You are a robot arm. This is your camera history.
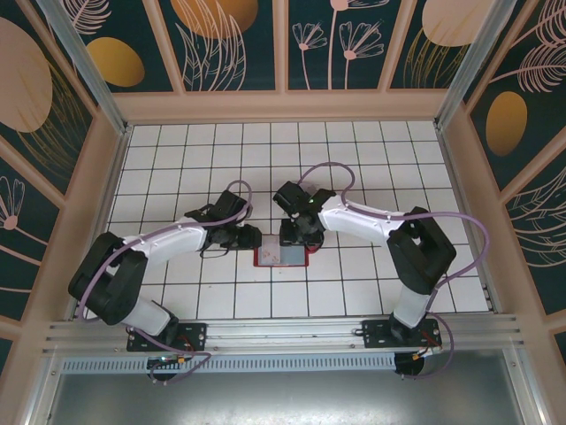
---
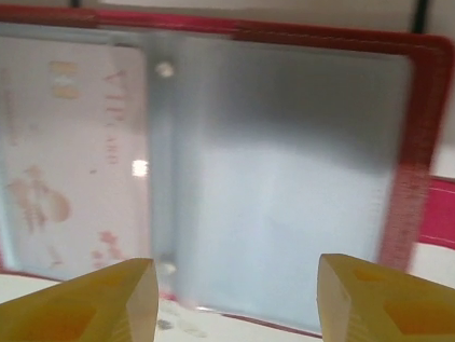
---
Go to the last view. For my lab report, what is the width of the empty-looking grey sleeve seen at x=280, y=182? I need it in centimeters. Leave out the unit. 6.6
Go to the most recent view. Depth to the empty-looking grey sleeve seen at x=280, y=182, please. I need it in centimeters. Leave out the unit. 13.0
